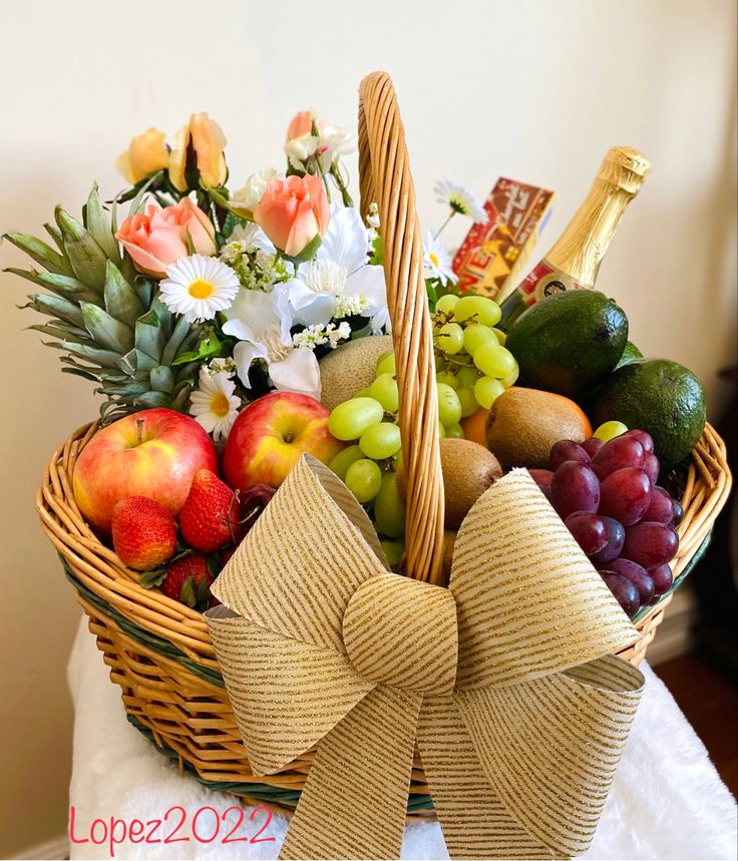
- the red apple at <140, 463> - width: 3.4 inches
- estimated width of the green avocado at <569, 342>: 2.6 inches
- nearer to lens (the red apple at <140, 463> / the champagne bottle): the red apple
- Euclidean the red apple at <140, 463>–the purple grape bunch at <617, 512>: 11.0 inches
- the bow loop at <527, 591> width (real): 3.8 inches
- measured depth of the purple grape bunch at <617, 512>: 24.0 inches
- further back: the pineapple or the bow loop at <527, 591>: the pineapple
